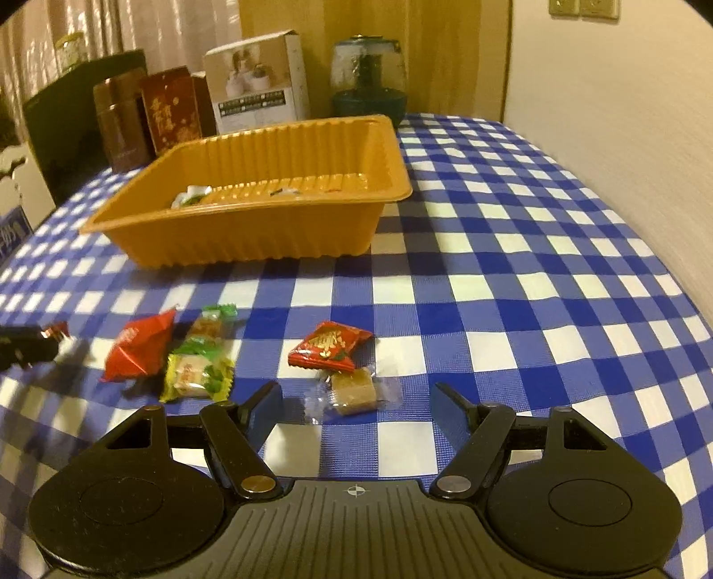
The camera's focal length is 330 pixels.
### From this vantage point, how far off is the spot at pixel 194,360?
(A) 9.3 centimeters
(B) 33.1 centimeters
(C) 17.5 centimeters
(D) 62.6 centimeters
C

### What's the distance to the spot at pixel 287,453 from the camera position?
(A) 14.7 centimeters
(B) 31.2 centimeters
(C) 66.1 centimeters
A

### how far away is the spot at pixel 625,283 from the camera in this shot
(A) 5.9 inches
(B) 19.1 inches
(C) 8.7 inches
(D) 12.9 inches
C

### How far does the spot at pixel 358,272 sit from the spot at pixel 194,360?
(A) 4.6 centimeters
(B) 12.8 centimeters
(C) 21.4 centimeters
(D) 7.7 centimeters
B

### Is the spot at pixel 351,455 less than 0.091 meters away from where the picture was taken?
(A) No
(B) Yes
A

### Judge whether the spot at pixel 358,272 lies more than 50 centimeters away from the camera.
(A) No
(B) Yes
A

